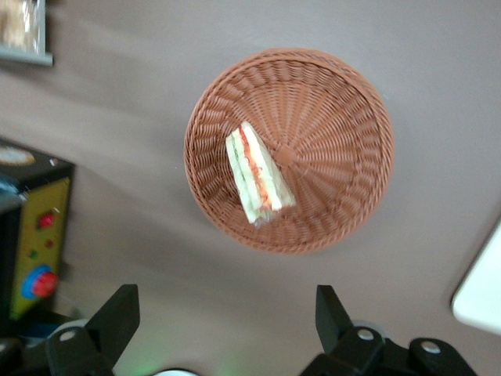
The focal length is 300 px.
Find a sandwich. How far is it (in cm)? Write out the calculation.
Location: (264, 193)
Opposite edges: (235, 183), (274, 162)
Size in the image = √((274 - 235)² + (183 - 162)²) = 44 px
Real size ≈ 6.0 cm
Distance = focal length × real size / size in the image = 300 × 6.0 / 44 = 40.9 cm
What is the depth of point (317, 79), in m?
0.422
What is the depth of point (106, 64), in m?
0.465
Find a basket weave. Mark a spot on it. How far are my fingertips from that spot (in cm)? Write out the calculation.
Where the fingertips would meet: at (230, 289), depth ≈ 16.3 cm
Basket weave: at (321, 119), depth ≈ 44.7 cm
Ahead = object depth - fingertip depth = 44.7 - 16.3 = 28.4 cm
Right of the fingertips ≈ 11.3 cm
Down from the fingertips ≈ -15.9 cm
Distance = √(ahead² + right² + down²) = √(28.4² + 11.3² + (-15.9)²) = 34.5 cm
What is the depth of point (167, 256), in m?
0.555
